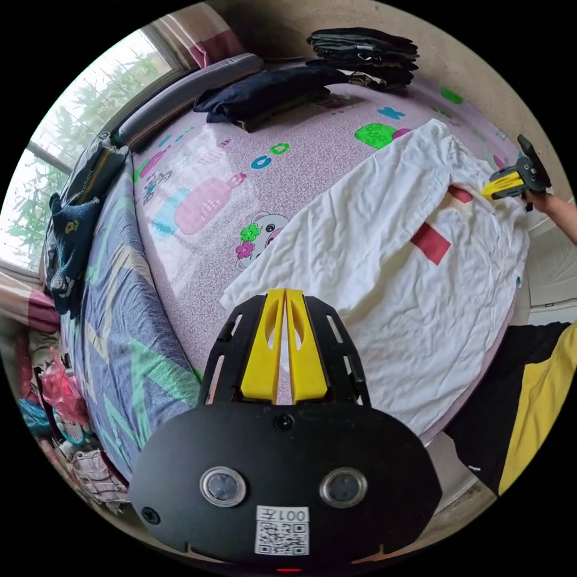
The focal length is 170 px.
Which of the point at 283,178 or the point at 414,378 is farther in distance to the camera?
the point at 283,178

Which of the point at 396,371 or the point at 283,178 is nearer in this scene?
the point at 396,371

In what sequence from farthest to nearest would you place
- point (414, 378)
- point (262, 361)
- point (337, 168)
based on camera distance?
point (337, 168) > point (414, 378) > point (262, 361)

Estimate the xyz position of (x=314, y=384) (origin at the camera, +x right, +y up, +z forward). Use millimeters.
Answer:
(9, -38, 65)

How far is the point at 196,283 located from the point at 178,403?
206 millimetres

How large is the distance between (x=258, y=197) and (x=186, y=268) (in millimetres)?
191

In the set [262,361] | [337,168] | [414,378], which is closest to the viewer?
[262,361]

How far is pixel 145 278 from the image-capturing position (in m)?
0.278

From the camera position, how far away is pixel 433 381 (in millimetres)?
176

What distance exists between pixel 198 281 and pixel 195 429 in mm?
282

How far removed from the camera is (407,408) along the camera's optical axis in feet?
0.581

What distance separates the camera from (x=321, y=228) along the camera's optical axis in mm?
227

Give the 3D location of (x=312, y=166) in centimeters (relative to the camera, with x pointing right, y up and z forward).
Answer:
(3.9, 24.3, 26.8)

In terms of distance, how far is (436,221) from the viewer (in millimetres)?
200

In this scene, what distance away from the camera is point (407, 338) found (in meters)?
0.197

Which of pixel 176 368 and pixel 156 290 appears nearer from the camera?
pixel 176 368

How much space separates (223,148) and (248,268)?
389 mm

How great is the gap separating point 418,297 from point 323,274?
0.141 meters

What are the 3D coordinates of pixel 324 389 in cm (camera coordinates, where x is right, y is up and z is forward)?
(1.3, -3.9, 6.3)

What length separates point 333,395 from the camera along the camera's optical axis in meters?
0.060

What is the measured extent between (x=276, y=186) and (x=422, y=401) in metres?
0.426

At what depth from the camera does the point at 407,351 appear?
195 mm

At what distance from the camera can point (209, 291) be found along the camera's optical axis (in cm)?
26.9
